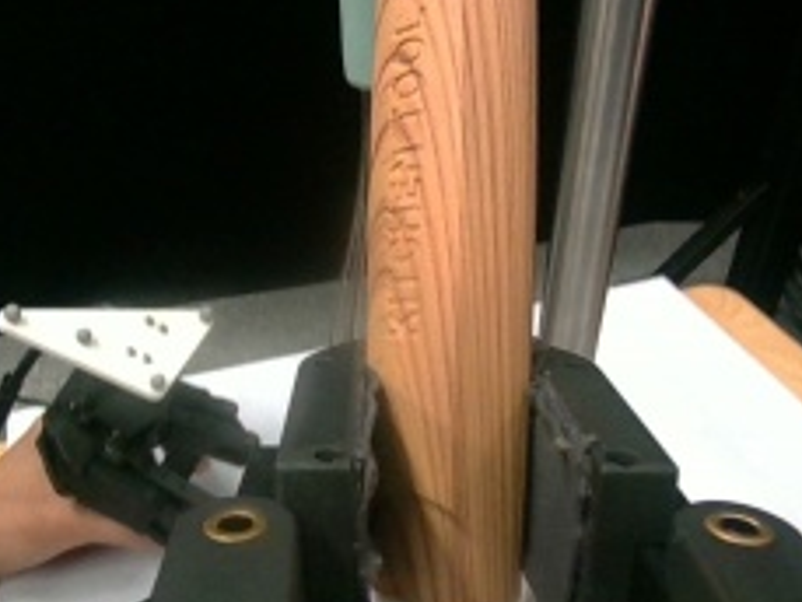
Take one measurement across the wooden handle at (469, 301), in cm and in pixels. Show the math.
Real size ≈ 2.1 cm
Endpoints: (367, 299), (531, 303)
Size in pixels = √((531 − 367)² + (303 − 299)²) = 164 px
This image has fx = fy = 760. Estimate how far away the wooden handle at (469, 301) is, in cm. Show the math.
Distance from the camera = focal length × real size / size in pixels = 760 × 2.1 / 164 = 9.7 cm
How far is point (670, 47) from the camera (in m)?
1.32
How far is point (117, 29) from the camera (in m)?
1.06
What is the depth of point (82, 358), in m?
0.31
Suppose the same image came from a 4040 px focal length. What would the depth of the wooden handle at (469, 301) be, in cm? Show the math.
Distance from the camera = focal length × real size / size in pixels = 4040 × 2.1 / 164 = 51.7 cm
